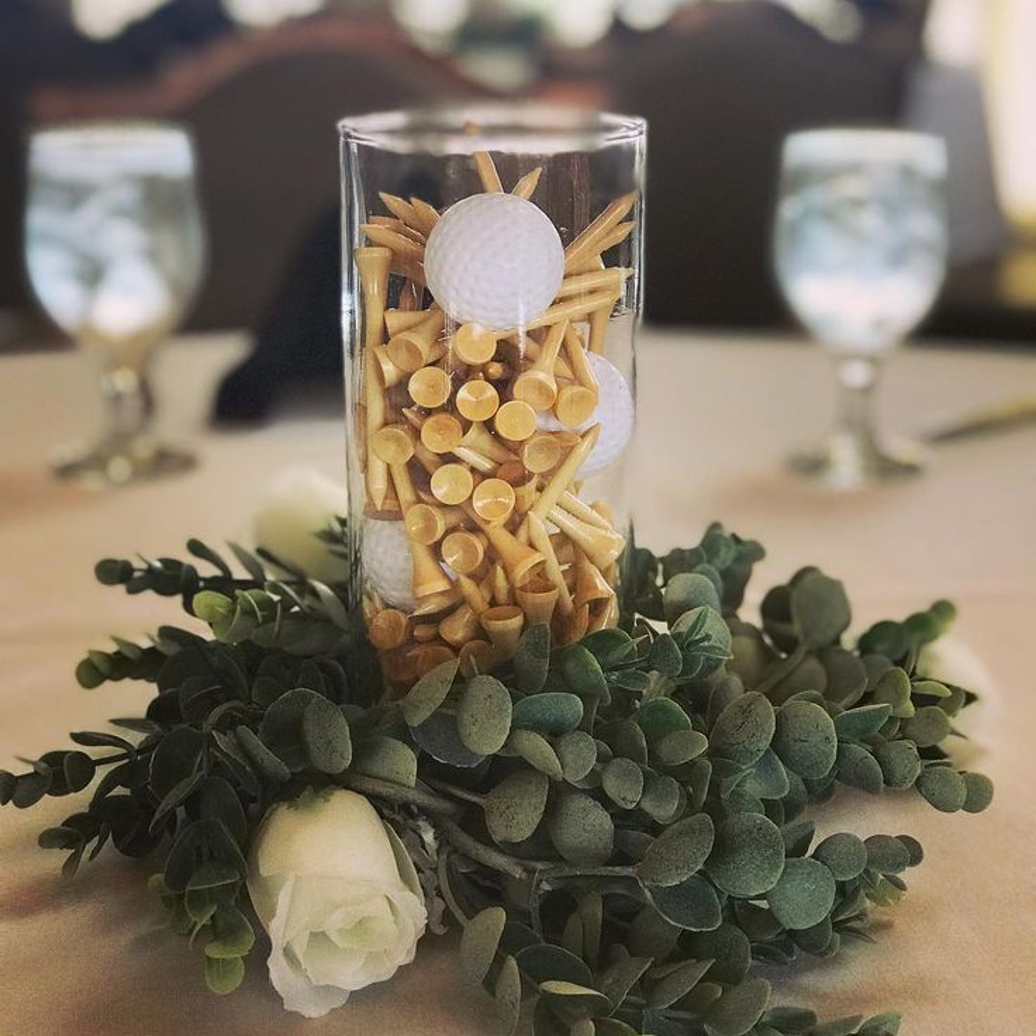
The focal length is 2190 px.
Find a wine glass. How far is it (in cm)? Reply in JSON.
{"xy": [116, 269], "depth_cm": 106.2}
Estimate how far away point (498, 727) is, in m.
0.586
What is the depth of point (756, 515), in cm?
102.0
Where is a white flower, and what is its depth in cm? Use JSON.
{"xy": [332, 898], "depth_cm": 57.6}
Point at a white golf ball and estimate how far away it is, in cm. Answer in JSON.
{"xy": [494, 261], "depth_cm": 61.9}
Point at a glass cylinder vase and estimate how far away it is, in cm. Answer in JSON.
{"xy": [487, 376], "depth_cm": 63.2}
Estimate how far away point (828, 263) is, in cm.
106.1
